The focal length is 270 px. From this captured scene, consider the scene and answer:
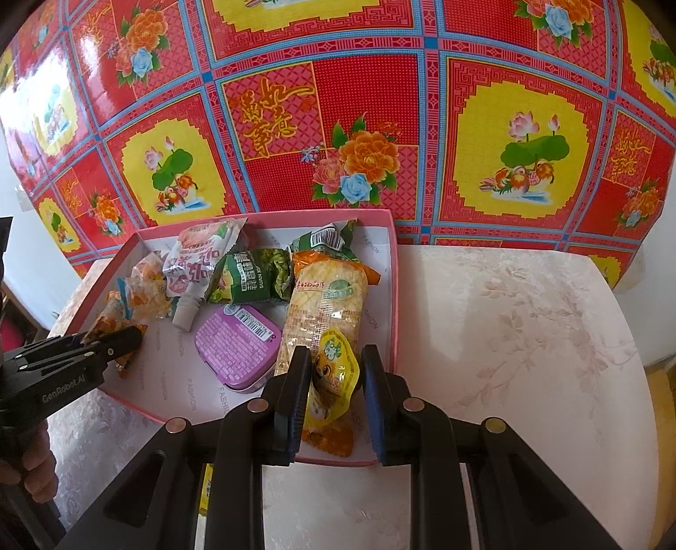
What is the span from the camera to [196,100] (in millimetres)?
149

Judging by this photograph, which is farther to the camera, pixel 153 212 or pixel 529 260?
pixel 153 212

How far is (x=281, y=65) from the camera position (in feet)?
0.435

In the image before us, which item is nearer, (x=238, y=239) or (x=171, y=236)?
(x=238, y=239)

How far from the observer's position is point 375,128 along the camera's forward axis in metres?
0.160

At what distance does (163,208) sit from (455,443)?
28.8cm

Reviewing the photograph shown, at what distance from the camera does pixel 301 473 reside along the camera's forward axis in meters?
0.109

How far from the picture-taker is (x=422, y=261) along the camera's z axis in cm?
20.2

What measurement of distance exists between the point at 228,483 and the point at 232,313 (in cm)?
12.8

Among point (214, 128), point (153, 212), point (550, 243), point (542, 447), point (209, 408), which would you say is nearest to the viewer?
point (542, 447)

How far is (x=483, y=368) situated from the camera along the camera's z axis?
5.28 inches

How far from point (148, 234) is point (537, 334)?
0.366m

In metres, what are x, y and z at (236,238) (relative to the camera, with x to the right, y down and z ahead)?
(-0.077, -0.028, 0.196)

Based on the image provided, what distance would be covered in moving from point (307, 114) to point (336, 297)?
0.122m

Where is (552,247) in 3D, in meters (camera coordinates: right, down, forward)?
(0.205, -0.028, 0.199)

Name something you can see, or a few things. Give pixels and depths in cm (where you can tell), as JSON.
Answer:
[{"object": "long orange cracker packet", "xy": [324, 301], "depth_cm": 13.7}, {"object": "small yellow jelly cup", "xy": [335, 372], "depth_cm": 11.0}, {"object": "box", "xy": [392, 296]}, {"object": "bare tabletop", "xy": [514, 341], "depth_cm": 14.1}]

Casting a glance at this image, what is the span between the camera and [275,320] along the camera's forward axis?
0.580 feet

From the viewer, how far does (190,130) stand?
0.548 feet
